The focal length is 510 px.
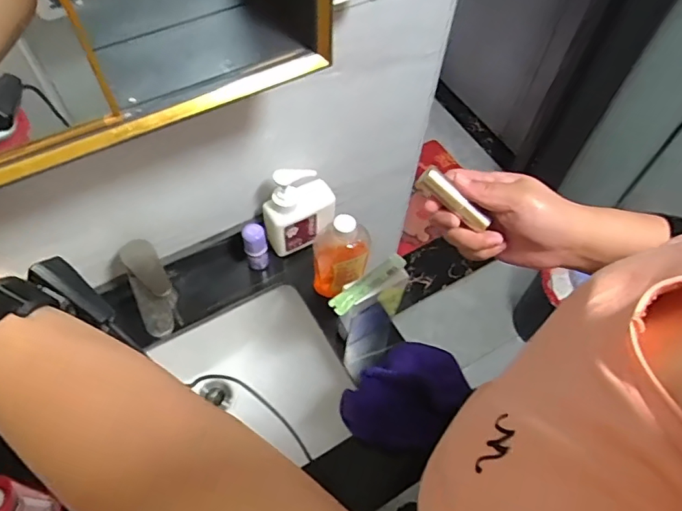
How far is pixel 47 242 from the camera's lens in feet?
2.188

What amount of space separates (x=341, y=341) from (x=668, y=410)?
60.4 cm

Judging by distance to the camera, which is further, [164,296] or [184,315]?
[184,315]

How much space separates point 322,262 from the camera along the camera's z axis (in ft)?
2.484

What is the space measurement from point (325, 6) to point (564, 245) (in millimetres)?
301

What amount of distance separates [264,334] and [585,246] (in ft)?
2.014

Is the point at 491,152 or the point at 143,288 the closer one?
the point at 143,288

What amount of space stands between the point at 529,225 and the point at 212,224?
53.1 cm

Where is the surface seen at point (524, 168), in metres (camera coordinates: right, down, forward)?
(0.813, -0.387, 2.266)

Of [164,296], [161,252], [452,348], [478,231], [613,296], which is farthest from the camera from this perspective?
[452,348]

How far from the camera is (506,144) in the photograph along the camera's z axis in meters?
2.205

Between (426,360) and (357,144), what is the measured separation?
1.253 ft

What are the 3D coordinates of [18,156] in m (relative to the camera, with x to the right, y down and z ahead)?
(-0.271, -0.083, 0.428)

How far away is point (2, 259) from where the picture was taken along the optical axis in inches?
25.06

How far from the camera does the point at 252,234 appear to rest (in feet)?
2.581

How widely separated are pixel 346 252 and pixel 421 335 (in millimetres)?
1102

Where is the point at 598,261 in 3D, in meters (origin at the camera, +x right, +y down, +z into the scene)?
(0.231, 0.005, 0.458)

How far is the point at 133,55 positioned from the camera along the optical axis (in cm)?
49.2

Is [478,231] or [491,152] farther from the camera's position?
[491,152]

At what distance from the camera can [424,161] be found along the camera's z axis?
2068mm

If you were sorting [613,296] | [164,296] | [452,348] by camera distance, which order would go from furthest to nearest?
[452,348], [164,296], [613,296]

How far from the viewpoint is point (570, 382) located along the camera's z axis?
26.6cm

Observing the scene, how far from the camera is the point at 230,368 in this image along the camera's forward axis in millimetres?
948
